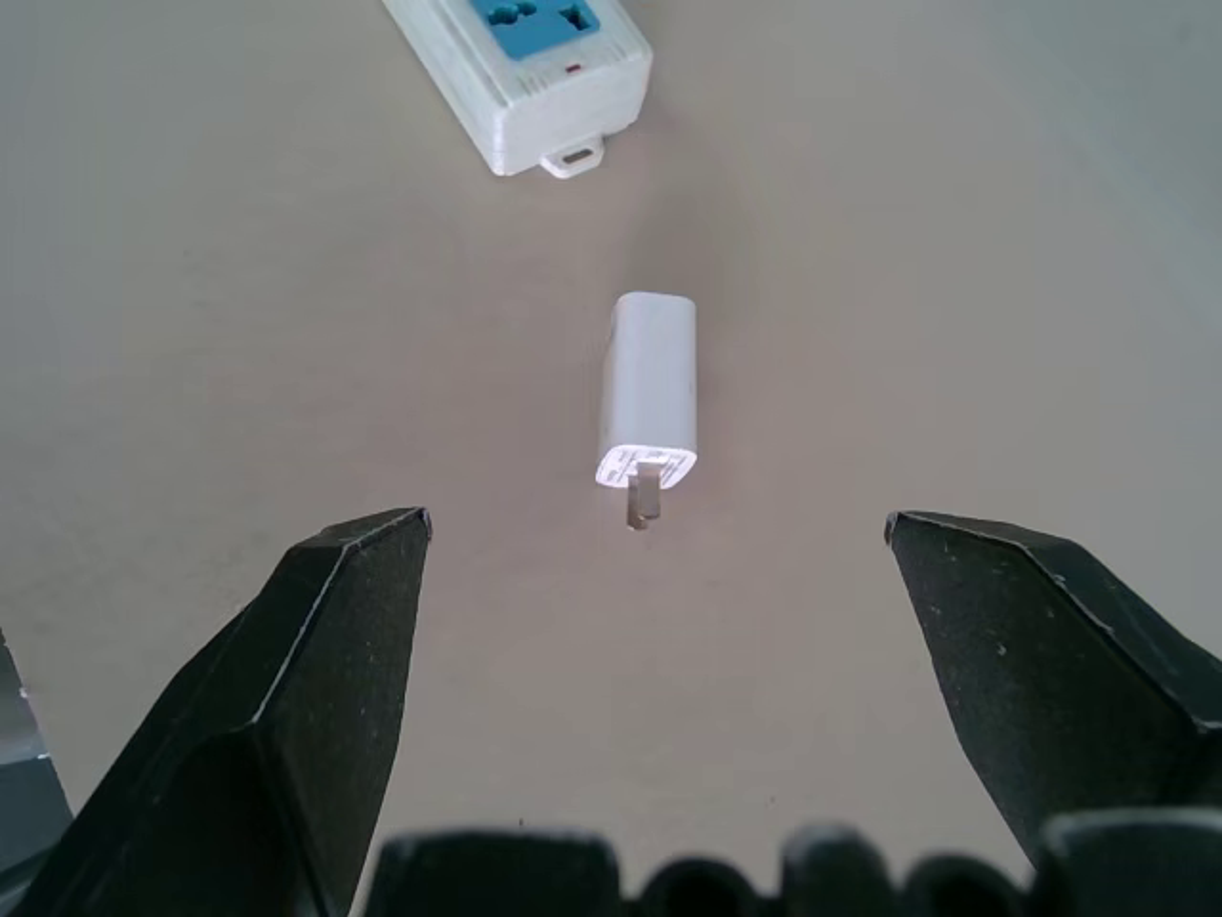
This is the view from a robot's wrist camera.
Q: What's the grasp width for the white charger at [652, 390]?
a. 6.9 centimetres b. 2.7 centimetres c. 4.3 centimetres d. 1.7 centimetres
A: b
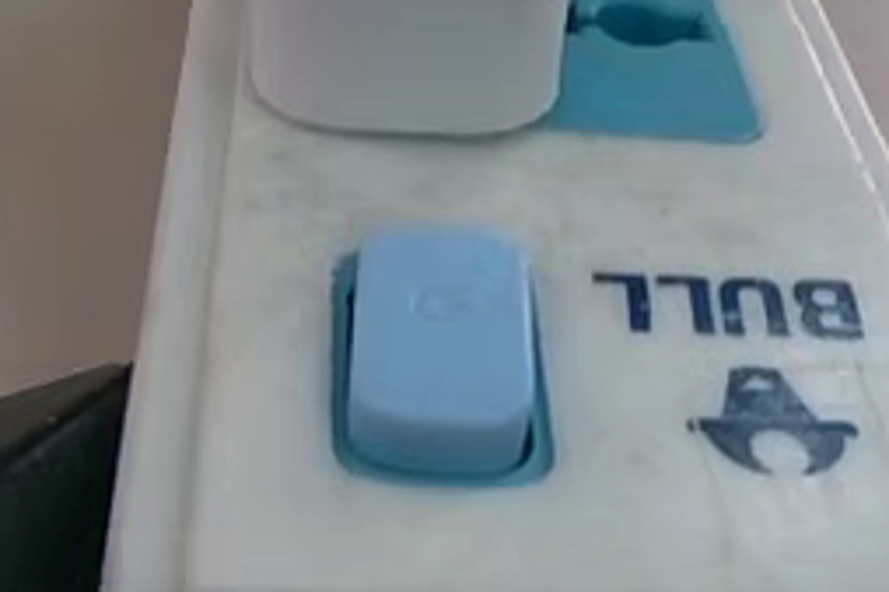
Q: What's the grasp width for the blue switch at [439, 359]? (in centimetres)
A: 1.1 centimetres
